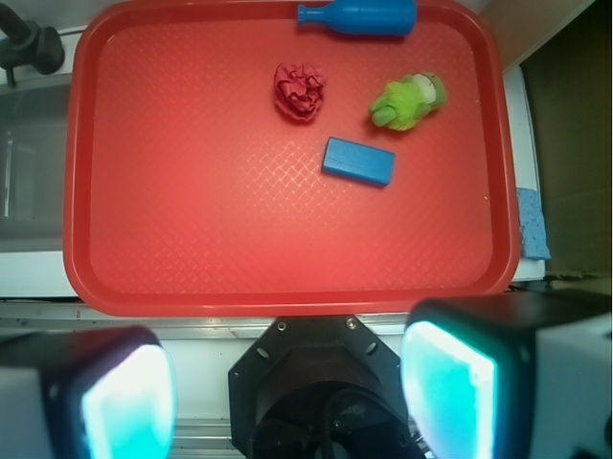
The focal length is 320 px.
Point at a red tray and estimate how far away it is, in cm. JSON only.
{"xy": [192, 269], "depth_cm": 29.1}
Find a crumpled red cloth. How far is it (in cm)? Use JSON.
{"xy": [299, 91], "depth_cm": 27.1}
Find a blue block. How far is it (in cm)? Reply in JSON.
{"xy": [359, 161], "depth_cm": 28.5}
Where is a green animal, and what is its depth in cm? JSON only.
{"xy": [409, 100], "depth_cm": 27.0}
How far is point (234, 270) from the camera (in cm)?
29.1
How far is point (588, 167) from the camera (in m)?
0.25
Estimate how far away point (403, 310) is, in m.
0.28
